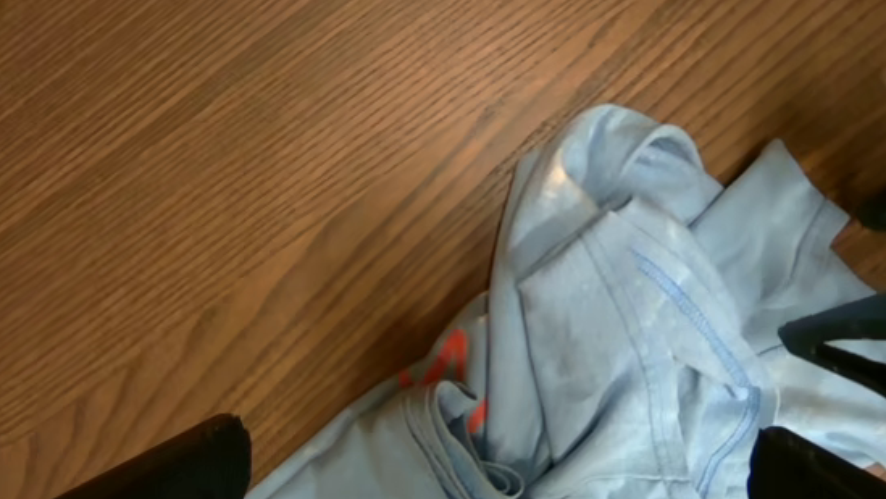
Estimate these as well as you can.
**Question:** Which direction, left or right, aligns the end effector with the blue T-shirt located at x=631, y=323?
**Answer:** right

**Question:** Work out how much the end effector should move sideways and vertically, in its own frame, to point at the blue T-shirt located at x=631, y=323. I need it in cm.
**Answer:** right: 5.9, then down: 6.0

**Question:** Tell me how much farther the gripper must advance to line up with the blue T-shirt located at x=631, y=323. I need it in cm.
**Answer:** 13.2

